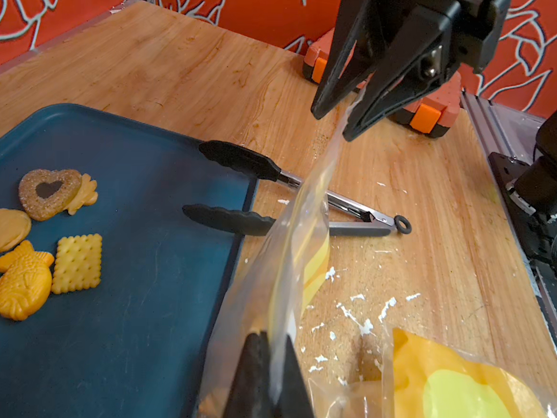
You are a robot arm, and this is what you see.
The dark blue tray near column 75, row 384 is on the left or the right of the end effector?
left
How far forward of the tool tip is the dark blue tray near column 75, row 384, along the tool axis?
approx. 0.068 m
